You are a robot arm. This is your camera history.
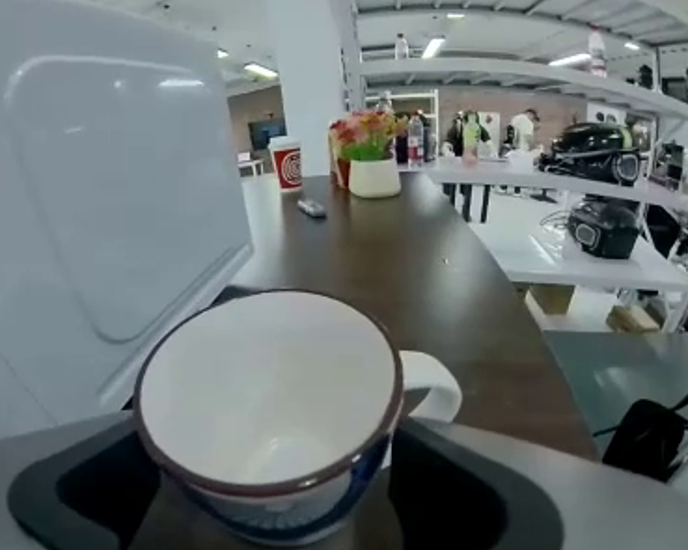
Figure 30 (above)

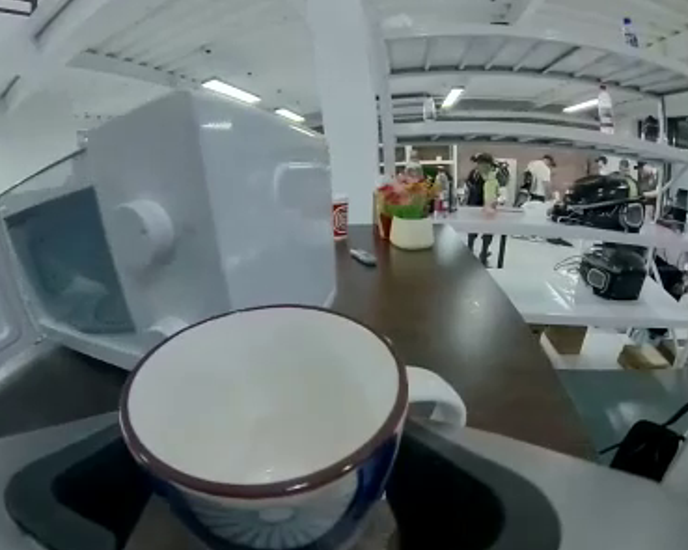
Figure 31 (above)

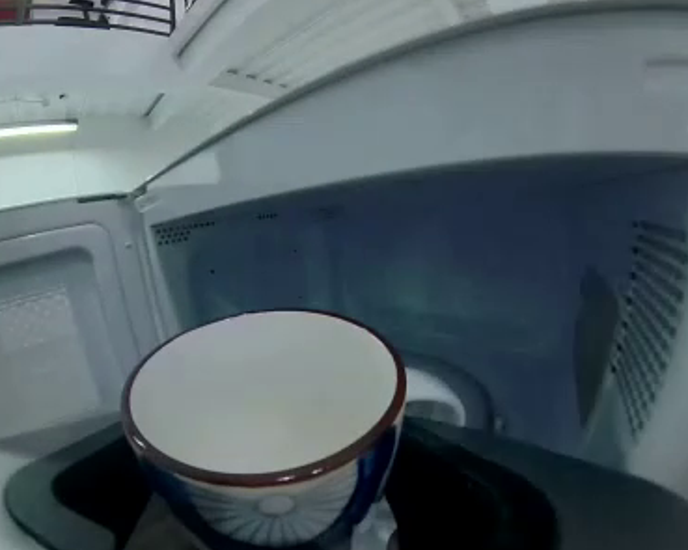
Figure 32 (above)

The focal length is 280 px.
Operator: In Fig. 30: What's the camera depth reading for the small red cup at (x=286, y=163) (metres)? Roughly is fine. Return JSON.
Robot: {"result_m": 0.68}
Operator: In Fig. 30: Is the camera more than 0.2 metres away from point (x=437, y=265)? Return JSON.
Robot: {"result": true}
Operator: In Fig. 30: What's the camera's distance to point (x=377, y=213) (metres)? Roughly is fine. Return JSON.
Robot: {"result_m": 0.50}
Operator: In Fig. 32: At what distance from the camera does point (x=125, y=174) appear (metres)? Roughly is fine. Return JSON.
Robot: {"result_m": 2.56}
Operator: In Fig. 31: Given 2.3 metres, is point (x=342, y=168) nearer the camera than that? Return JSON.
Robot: {"result": true}
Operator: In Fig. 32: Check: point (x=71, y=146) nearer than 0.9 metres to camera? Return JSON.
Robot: {"result": false}
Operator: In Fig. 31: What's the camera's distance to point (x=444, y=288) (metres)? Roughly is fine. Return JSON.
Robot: {"result_m": 0.50}
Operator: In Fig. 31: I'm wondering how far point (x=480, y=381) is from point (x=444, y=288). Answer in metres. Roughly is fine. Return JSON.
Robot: {"result_m": 0.24}
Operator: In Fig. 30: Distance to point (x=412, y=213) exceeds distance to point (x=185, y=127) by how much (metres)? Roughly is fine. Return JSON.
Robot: {"result_m": 0.30}
